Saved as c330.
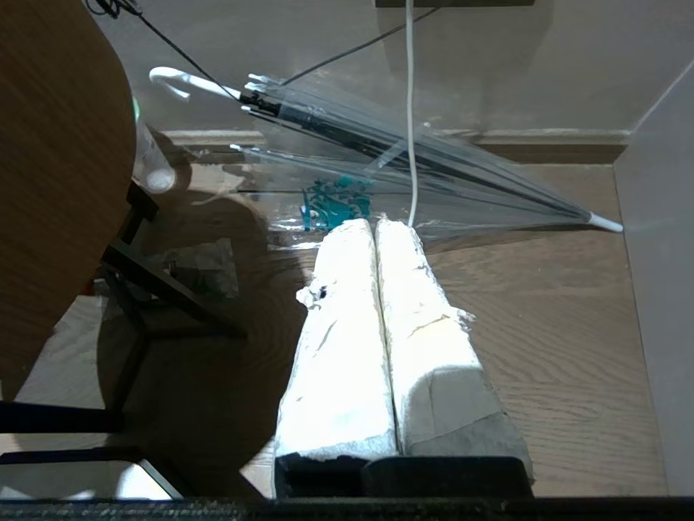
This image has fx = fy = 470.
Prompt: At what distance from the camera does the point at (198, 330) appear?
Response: Approx. 713 mm

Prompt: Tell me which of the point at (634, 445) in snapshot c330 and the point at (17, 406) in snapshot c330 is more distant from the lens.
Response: The point at (634, 445) in snapshot c330

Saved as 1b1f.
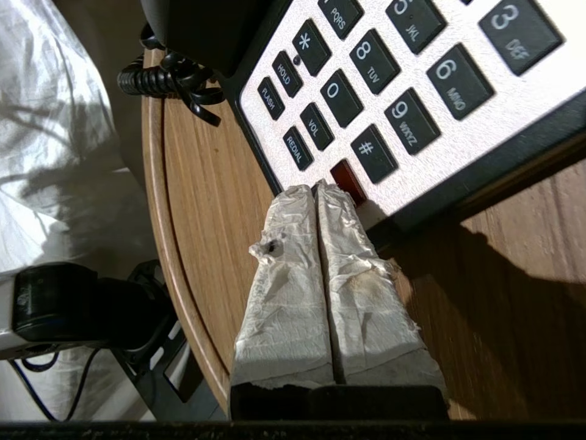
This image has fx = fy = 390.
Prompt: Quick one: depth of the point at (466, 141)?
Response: Approx. 94 mm

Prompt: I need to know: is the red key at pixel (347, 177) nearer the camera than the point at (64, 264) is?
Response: Yes

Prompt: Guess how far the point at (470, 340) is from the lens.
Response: Approx. 142 mm

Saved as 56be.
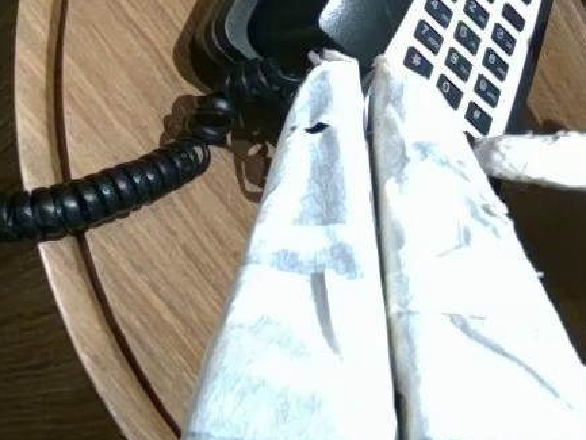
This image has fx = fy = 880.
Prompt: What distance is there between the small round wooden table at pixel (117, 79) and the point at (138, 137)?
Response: Approx. 23 mm

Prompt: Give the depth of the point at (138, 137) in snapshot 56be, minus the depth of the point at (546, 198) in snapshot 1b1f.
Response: 199 mm

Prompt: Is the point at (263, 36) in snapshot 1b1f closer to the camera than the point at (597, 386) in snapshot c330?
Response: Yes

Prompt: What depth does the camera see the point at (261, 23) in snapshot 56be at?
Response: Approx. 320 mm

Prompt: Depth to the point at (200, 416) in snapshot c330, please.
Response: Approx. 685 mm

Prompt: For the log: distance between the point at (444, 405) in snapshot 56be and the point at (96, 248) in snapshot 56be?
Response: Approx. 232 mm

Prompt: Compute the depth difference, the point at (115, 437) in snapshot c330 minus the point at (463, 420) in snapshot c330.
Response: Approx. 611 mm

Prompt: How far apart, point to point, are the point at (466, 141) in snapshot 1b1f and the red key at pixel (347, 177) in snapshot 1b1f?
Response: Approx. 39 mm

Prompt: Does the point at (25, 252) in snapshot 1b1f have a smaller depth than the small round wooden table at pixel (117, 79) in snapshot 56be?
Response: No

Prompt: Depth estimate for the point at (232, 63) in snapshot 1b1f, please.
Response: Approx. 148 mm

